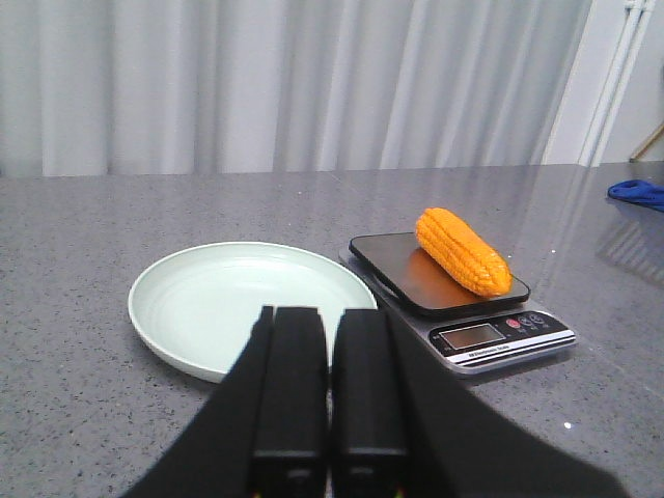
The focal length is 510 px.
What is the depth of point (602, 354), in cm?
45.2
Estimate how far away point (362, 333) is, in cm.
10.6
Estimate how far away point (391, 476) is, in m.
0.078
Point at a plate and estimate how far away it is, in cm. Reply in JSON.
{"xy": [194, 305], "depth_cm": 43.3}
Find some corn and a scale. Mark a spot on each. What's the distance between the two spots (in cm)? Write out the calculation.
Corn: at (473, 264), depth ≈ 45.5 cm
Scale: at (475, 334), depth ≈ 42.2 cm
Difference in the image plane ≈ 5.6 cm
Depth difference = 45.5 - 42.2 = 3.3 cm
Total distance = √(difference in the image plane² + depth difference²) = √(5.6² + 3.3²) = 6.5 cm
